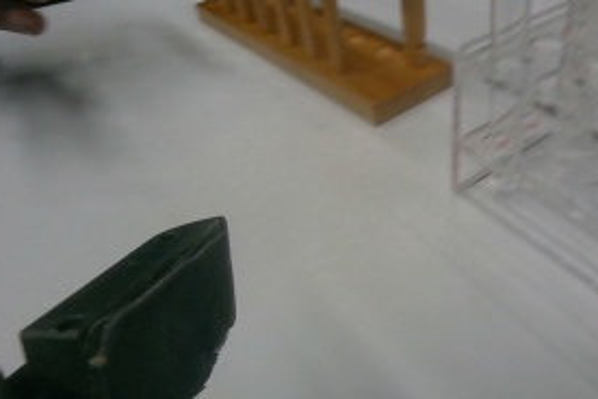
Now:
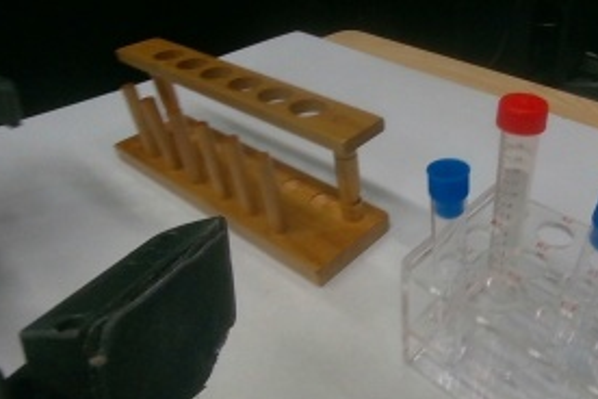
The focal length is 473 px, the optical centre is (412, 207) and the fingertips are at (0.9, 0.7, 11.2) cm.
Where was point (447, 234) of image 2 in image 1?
[509, 33]
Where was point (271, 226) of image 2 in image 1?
[334, 68]
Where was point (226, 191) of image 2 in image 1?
[293, 39]
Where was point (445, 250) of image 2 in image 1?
[506, 51]
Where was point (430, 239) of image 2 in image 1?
[488, 34]
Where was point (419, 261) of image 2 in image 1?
[474, 54]
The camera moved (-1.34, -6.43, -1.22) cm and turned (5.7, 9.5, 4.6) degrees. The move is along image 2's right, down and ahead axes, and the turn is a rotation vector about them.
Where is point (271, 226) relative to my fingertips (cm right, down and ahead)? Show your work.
In image 1: (334, 68)
Lens distortion: small
Corrected for the turn = (334, 68) rotated by (-5.7, -9.5, -4.6) degrees = (244, 123)
Disparity in y = 123 - 226 = -103 px
Pixels from centre = 123 - 207 = -84 px
Depth = (focal length × move down - pixels from centre × move ahead) / disparity = (473 × (-6.43) - (-84) × (-1.22)) / (-103) = (-3041.39 - 102.48) / (-103) = -3143.87 / (-103) = 30.5 cm
Right of the camera = (x - centre x) × depth / focal length = (271 - 412) × 30.5 / 473 = -9.1 cm
Down from the camera = (y - centre y) × depth / focal length = (226 - 207) × 30.5 / 473 = 1.2 cm
From the fingertips = (right, down, depth) - fingertips = (-9.1, 1.2, 30.5) - (0.9, 0.7, 11.2) = (-10.0, 0.5, 19.3) cm
Is that point where the fingertips would close? no
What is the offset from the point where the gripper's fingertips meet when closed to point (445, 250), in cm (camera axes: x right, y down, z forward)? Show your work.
In image 1: (506, 51)
Lens distortion: small
Corrected for the turn = (506, 51) rotated by (-5.7, -9.5, -4.6) degrees = (415, 100)
Disparity in y = 100 - 250 = -150 px
Pixels from centre = 100 - 207 = -107 px
Depth = (focal length × move down - pixels from centre × move ahead) / disparity = (473 × (-6.43) - (-107) × (-1.22)) / (-150) = (-3041.39 - 130.54) / (-150) = -3171.93 / (-150) = 21.1 cm
Right of the camera = (x - centre x) × depth / focal length = (445 - 412) × 21.1 / 473 = 1.5 cm
Down from the camera = (y - centre y) × depth / focal length = (250 - 207) × 21.1 / 473 = 1.9 cm
From the fingertips = (right, down, depth) - fingertips = (1.5, 1.9, 21.1) - (0.9, 0.7, 11.2) = (0.6, 1.2, 9.9) cm
Is that point where the fingertips would close? no
